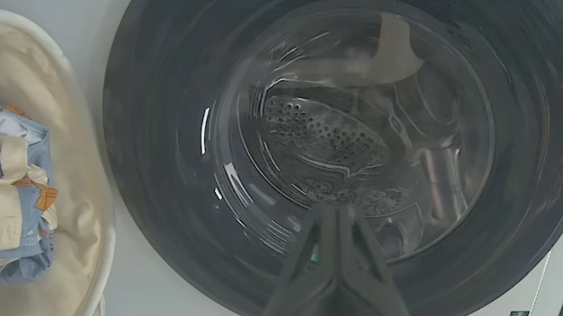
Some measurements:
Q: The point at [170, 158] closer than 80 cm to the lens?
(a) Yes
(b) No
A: (a)
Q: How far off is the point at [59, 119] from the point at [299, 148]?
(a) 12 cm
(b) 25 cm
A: (b)
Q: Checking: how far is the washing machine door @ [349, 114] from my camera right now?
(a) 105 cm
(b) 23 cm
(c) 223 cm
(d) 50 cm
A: (d)
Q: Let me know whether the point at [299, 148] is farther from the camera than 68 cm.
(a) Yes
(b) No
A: (b)
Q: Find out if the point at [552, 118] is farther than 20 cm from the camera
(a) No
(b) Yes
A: (b)
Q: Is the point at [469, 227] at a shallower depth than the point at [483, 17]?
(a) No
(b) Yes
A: (a)
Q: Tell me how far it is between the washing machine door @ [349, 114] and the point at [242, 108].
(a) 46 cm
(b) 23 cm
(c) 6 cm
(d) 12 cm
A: (d)
